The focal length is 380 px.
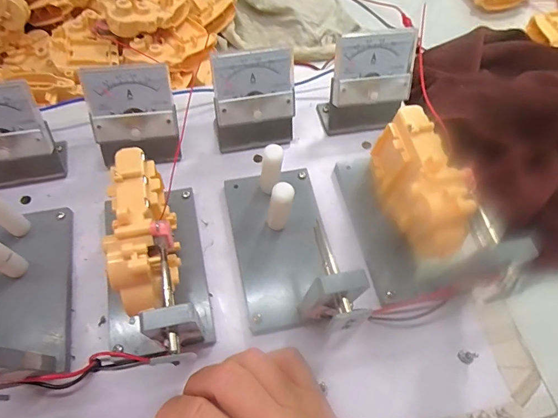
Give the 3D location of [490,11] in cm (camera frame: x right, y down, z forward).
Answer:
(28.6, -27.3, 54.9)

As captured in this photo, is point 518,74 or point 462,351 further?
point 518,74

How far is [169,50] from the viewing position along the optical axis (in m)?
0.394

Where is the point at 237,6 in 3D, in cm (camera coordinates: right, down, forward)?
(-5.5, -26.2, 48.1)

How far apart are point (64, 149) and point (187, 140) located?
0.347 feet

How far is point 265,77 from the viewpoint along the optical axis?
0.296 metres

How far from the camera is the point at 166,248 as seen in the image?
0.212 m

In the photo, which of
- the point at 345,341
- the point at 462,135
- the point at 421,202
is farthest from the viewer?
the point at 462,135

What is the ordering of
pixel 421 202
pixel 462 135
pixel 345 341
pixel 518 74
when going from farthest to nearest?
pixel 518 74
pixel 462 135
pixel 345 341
pixel 421 202

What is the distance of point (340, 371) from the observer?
0.862 ft

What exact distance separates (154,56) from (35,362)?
307 mm

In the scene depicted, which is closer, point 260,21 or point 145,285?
point 145,285

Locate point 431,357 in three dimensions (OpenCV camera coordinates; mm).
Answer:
(101, 99, 273)

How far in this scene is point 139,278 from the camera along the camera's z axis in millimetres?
199

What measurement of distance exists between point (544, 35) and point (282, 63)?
1.313 feet

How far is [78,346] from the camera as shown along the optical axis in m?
0.247

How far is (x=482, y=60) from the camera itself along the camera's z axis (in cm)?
45.7

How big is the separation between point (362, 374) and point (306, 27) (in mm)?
399

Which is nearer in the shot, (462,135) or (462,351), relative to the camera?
(462,351)

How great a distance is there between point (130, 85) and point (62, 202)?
0.108 meters

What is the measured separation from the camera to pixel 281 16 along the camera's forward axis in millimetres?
482

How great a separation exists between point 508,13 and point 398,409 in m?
0.554

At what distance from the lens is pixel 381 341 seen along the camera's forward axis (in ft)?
0.897
